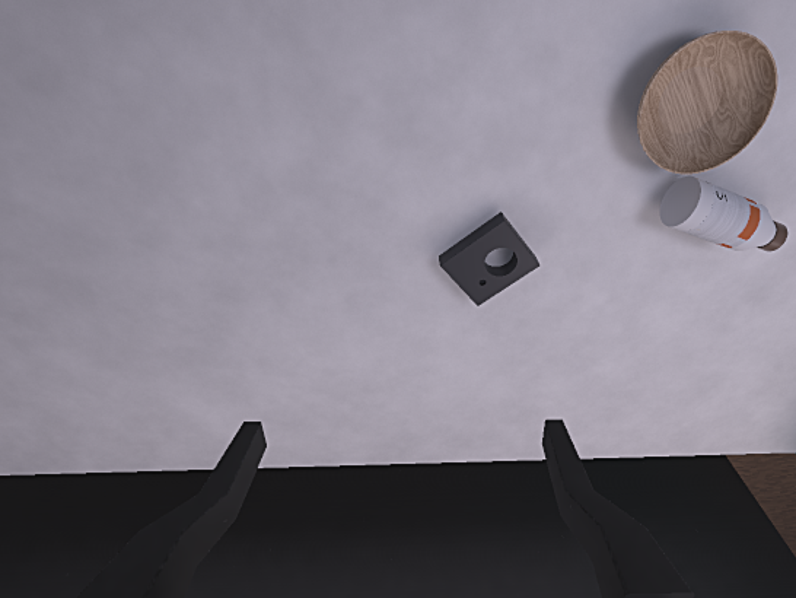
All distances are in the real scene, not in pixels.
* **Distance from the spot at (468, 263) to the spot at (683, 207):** 0.206 m
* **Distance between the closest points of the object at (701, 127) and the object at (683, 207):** 0.007 m
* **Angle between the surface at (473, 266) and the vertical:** 90°
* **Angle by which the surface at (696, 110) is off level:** 0°
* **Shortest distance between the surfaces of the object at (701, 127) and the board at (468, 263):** 0.133 m
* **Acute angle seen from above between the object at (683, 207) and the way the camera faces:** 73°
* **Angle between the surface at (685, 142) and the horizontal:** 28°
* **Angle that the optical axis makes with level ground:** 55°
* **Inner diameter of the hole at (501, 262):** 0.033 m
